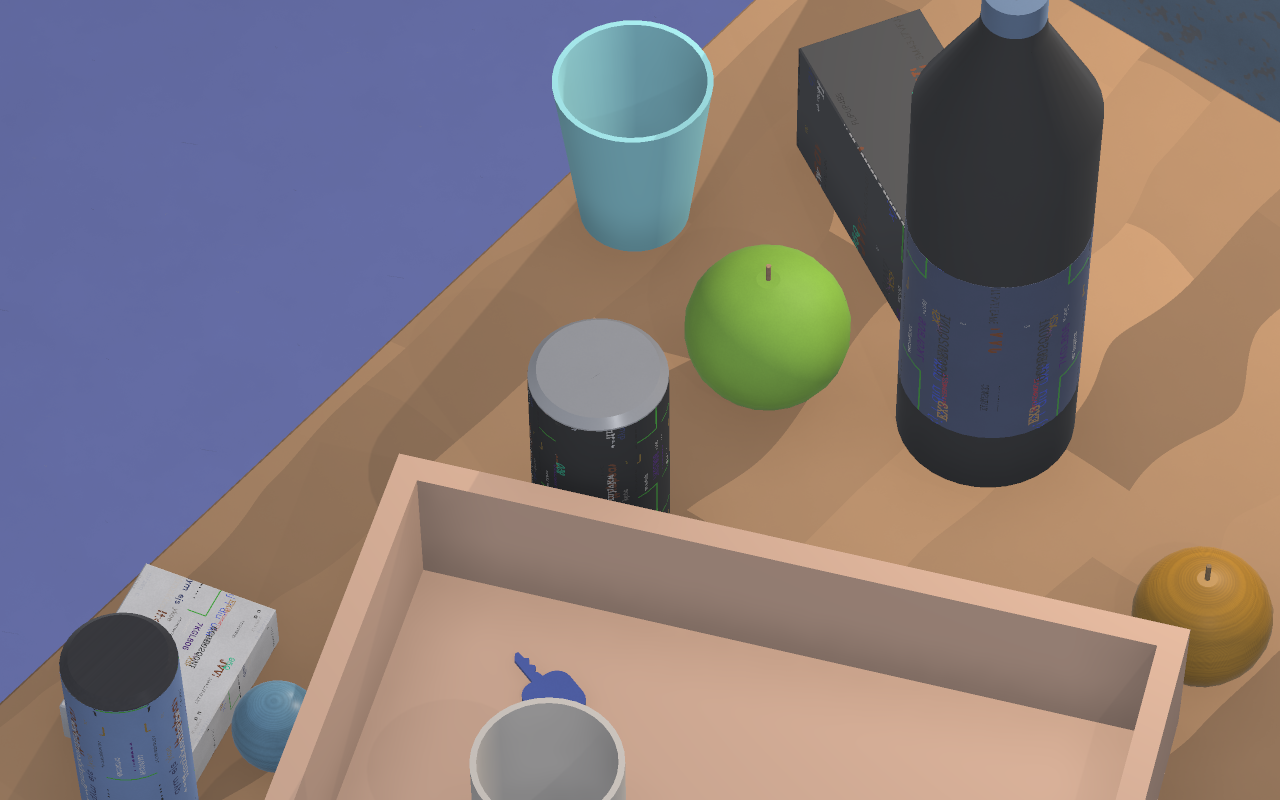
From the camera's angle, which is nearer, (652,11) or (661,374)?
(661,374)

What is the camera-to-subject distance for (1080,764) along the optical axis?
2.418m

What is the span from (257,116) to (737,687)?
154.0 cm

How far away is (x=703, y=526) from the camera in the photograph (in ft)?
7.922

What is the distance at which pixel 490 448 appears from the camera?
2.537 metres

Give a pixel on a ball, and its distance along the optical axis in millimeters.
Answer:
[266, 722], 2392 millimeters

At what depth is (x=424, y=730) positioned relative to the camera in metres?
2.433

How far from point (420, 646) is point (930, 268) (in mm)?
303

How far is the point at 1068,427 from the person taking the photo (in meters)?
2.520

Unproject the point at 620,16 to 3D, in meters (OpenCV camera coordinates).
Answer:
(-0.015, -0.293, 3.967)

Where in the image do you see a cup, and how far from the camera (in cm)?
[633, 129], 262.3 cm

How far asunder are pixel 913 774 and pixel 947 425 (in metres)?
0.179

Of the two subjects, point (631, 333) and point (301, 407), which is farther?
point (301, 407)

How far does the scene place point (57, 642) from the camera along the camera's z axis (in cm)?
361.6

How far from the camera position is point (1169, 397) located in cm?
255.3

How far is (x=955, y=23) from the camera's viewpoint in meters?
2.704

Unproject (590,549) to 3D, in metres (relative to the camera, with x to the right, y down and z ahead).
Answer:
(-0.023, 0.070, 2.437)

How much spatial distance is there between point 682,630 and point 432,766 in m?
0.140

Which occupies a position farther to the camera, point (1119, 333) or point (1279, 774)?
point (1119, 333)
